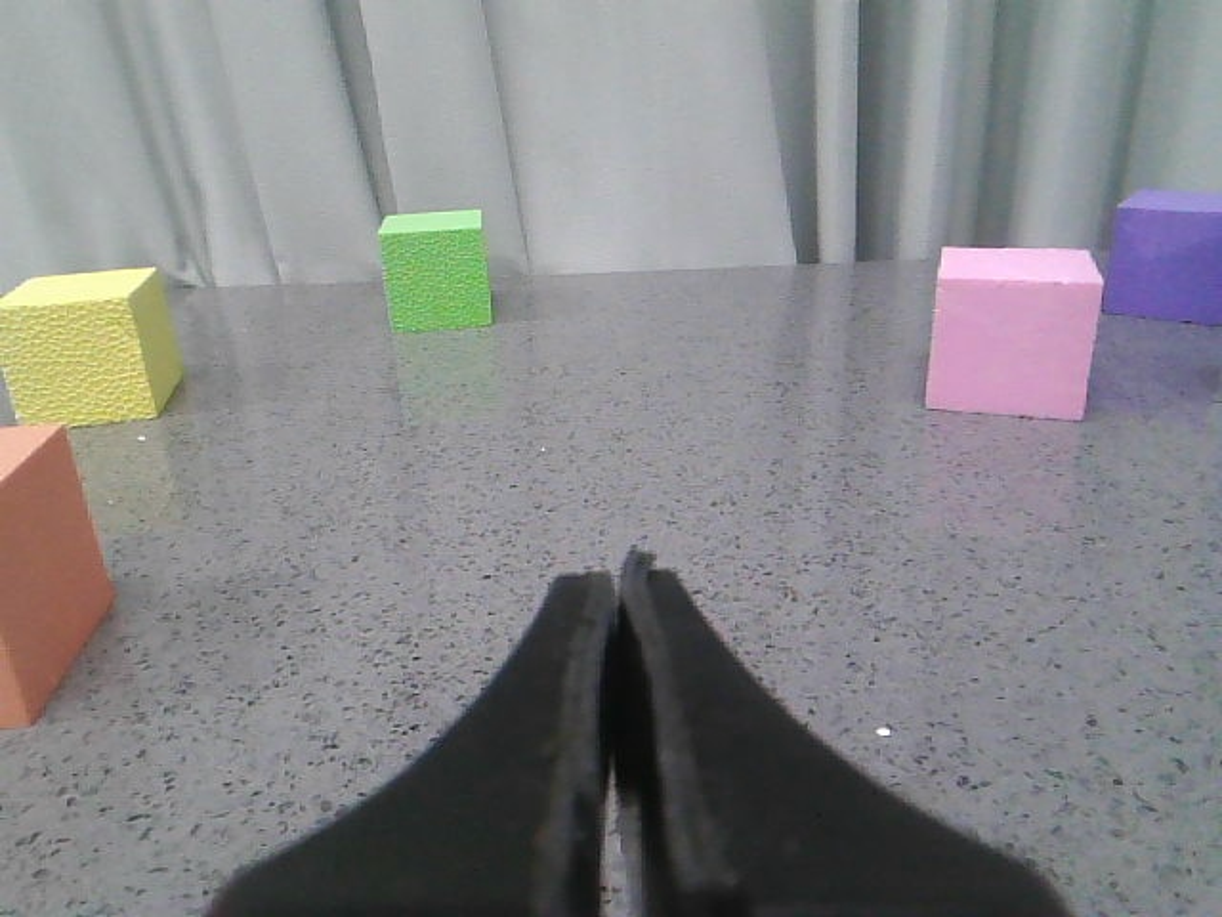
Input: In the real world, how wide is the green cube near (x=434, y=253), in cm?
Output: 6cm
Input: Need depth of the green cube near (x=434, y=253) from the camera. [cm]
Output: 55cm
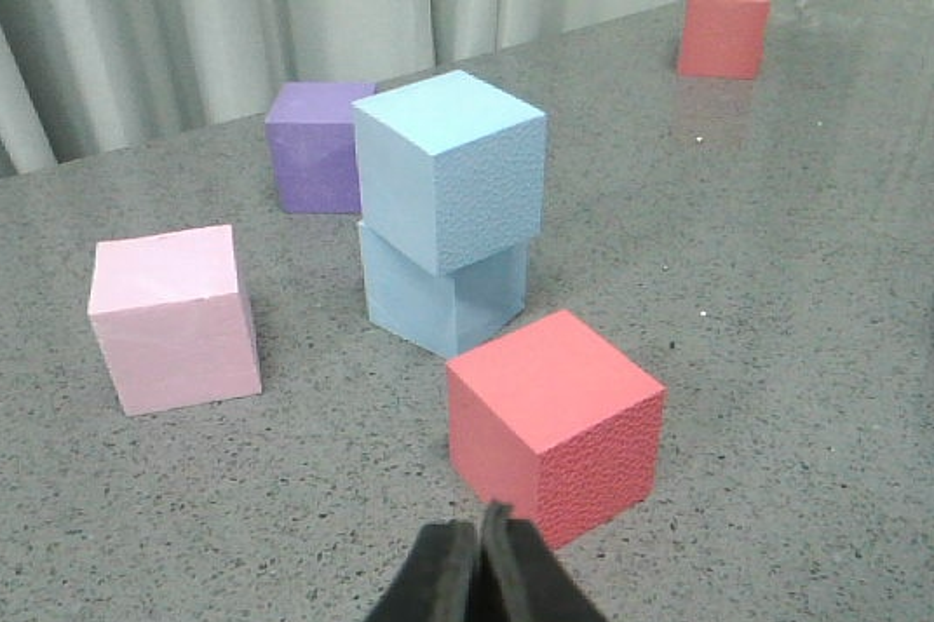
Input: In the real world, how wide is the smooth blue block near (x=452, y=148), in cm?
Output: 8cm
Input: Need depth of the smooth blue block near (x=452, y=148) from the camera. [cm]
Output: 34cm
